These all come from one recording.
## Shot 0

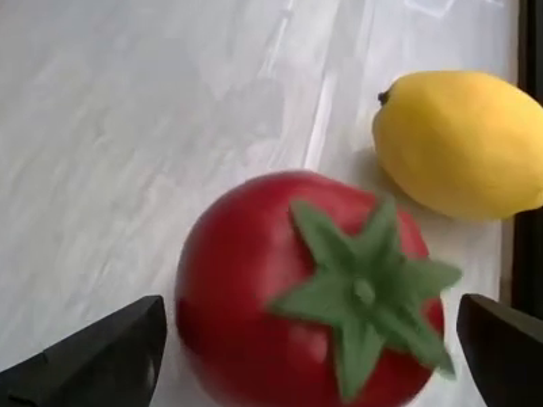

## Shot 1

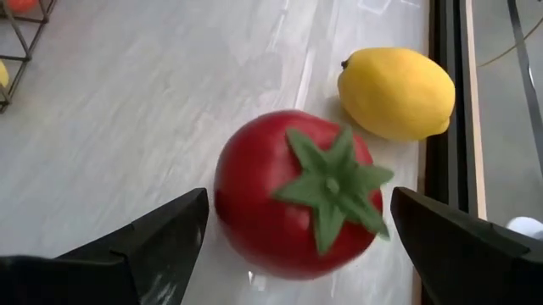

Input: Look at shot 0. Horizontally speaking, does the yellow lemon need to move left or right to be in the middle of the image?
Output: left
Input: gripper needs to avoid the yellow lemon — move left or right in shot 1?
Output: left
